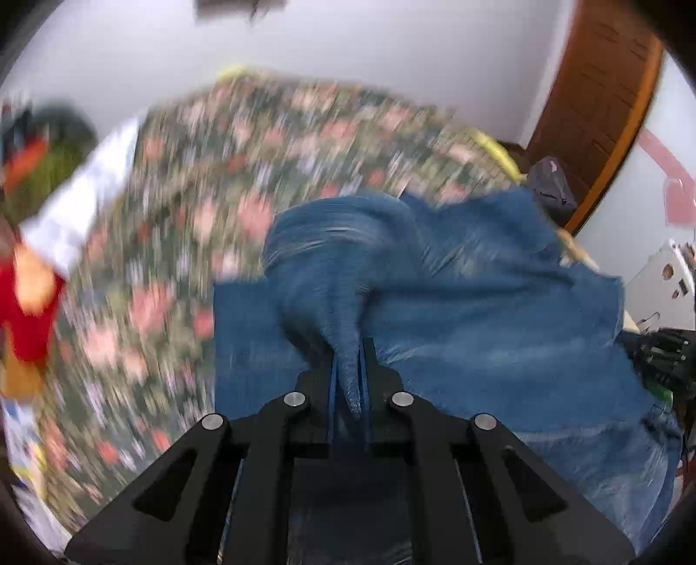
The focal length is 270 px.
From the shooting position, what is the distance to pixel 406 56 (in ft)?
3.52

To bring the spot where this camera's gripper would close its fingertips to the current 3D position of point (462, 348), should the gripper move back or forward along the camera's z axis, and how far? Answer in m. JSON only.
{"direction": "forward", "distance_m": 0.049}

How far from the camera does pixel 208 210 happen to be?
30.8cm

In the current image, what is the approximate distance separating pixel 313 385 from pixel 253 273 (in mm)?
232

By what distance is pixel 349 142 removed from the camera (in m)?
0.36

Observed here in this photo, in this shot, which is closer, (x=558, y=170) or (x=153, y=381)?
(x=153, y=381)

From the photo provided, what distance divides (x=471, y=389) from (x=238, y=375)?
184mm

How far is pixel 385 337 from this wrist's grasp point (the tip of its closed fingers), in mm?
58

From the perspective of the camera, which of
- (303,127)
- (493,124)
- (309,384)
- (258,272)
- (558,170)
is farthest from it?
(493,124)

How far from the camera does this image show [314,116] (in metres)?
0.50

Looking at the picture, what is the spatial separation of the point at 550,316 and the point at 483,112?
1.94m

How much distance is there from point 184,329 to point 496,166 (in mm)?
545

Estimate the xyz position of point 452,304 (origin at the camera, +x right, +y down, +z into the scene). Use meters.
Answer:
(0.083, 0.019, 0.203)

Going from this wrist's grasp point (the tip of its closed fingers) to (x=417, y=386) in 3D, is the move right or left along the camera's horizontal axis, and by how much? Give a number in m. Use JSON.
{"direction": "right", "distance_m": 0.047}

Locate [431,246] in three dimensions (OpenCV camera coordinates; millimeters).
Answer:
(80, -32, 251)

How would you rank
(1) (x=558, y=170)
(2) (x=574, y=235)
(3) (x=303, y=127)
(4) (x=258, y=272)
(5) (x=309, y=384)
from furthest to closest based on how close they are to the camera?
(1) (x=558, y=170)
(2) (x=574, y=235)
(3) (x=303, y=127)
(4) (x=258, y=272)
(5) (x=309, y=384)

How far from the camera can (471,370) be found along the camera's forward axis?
0.17 metres

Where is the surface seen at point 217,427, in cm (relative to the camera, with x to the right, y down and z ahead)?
(-3.7, 4.2, 6.1)

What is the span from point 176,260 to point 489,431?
1.150 feet

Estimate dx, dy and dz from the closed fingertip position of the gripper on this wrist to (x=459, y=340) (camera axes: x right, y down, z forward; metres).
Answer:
(0.082, 0.010, 0.052)

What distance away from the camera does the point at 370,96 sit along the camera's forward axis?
20.90 inches

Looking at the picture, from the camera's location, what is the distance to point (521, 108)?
146.1 cm

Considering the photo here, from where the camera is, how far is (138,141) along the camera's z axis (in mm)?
411

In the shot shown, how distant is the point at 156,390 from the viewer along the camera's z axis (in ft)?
0.65

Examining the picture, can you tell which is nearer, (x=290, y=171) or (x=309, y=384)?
(x=309, y=384)

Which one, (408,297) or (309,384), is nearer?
(309,384)

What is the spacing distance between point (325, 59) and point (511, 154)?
1.63 meters
